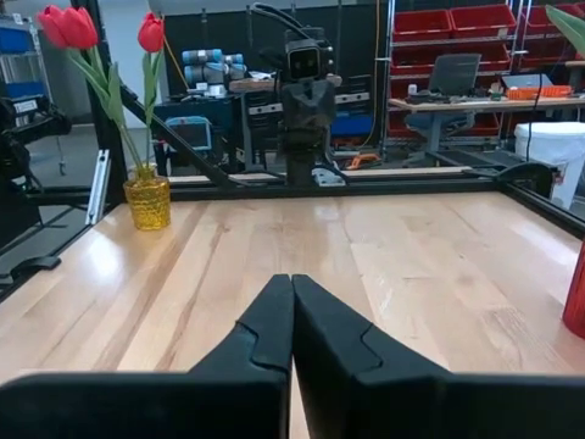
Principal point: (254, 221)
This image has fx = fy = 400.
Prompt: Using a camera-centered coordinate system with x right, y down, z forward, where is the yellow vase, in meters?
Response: (-0.174, -0.051, 0.630)

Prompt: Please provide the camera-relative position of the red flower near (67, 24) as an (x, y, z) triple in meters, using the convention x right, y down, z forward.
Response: (-0.219, -0.229, 0.455)

